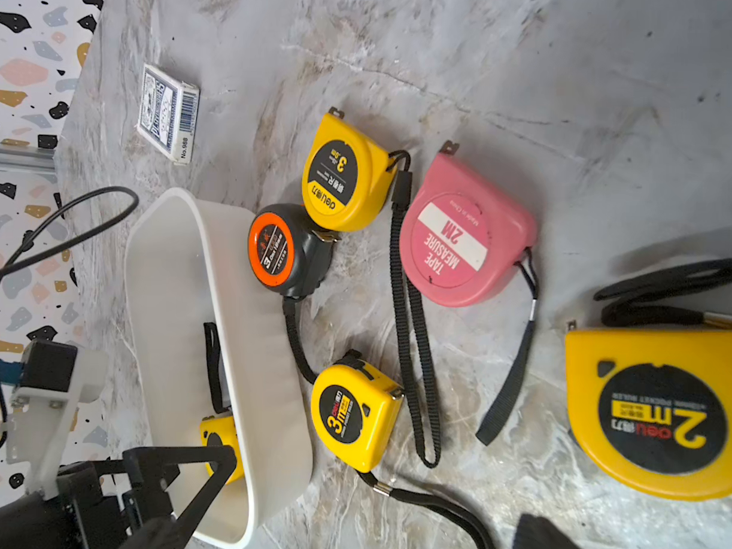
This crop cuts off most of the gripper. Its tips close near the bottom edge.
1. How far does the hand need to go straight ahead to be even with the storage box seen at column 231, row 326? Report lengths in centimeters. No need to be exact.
Roughly 17 cm.
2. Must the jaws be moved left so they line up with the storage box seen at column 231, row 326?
Yes
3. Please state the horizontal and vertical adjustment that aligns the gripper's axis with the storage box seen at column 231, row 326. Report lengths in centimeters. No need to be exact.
8 cm to the left, 4 cm down.
